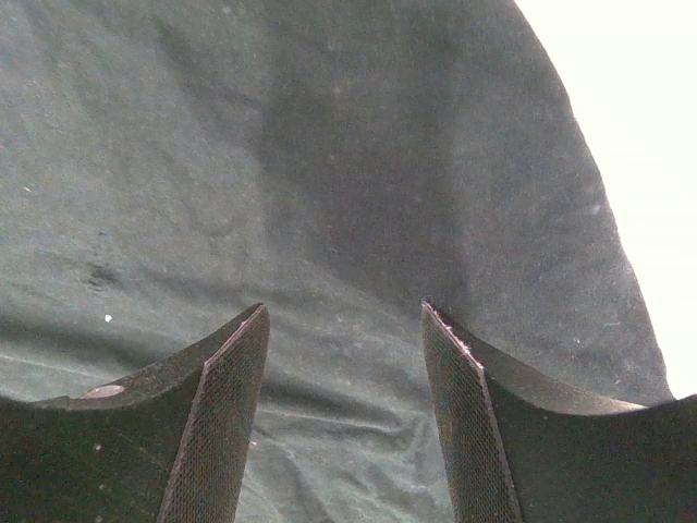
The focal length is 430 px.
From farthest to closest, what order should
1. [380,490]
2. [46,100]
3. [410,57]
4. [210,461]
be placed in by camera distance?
[380,490] → [46,100] → [410,57] → [210,461]

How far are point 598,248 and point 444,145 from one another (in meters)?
0.069

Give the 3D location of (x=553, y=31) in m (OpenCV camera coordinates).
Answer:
(0.064, -0.072, 0.133)

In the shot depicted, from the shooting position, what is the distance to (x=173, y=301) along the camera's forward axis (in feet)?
0.641

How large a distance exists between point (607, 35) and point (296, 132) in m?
0.106

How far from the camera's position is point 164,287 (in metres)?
0.193

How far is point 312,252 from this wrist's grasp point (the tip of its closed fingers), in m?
0.036

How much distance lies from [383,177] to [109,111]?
11.0cm

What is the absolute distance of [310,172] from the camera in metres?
0.162

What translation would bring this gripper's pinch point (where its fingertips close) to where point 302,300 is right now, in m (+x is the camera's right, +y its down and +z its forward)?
(-0.018, -0.001, 0.036)

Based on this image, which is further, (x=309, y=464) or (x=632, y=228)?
(x=309, y=464)

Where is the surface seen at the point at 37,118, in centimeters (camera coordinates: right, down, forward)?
(-12.6, -5.7, 16.9)

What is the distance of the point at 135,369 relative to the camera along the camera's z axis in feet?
0.700

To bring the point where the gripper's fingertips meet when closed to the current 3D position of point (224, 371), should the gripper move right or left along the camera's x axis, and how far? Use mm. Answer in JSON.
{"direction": "left", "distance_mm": 26}

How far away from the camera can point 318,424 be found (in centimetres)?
21.2

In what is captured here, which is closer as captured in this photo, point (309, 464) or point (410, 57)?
point (410, 57)

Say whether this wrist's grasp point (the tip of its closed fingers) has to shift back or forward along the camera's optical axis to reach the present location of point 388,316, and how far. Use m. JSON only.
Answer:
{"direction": "forward", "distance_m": 0.033}

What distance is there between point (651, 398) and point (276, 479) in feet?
0.607

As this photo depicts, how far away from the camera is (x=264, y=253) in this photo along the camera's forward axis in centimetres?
17.9

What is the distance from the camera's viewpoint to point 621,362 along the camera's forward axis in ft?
0.534

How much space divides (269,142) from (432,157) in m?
0.061

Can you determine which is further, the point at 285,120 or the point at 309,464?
the point at 309,464

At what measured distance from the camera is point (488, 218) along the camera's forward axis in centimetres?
15.9

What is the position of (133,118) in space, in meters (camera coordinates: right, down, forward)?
(-0.084, -0.055, 0.164)

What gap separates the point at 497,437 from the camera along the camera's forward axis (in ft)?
0.239

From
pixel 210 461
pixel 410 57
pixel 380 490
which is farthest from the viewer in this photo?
pixel 380 490

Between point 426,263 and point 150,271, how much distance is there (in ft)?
0.400
